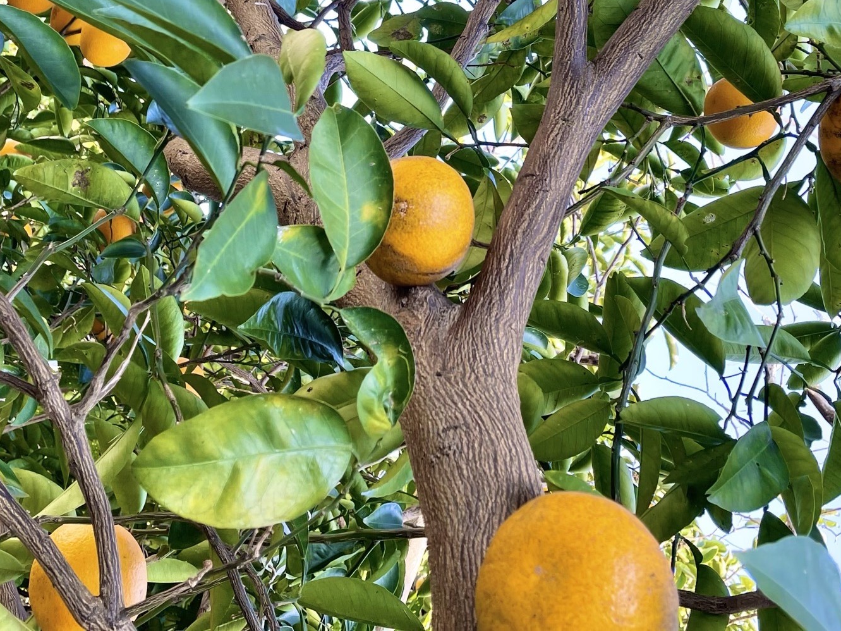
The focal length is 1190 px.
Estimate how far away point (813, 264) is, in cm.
79.1
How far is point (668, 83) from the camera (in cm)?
78.8
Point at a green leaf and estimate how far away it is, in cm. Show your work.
Pixel: (247, 461)
Edge pixels: (138, 480), (350, 442)
Size in pixels = √((350 - 138)² + (480 - 442)²) = 215 px
Real size ≈ 9.6 cm
Distance = focal length · real size / size in pixels = 1190 · 9.6 / 215 = 53.1 cm
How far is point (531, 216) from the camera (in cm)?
64.8
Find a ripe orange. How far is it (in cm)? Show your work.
Pixel: (425, 224)
Edge pixels: (410, 285), (440, 160)
Size in pixels = √((440 - 410)² + (285 - 160)²) = 129 px
Real size ≈ 6.9 cm
Distance = focal length · real size / size in pixels = 1190 · 6.9 / 129 = 63.7 cm
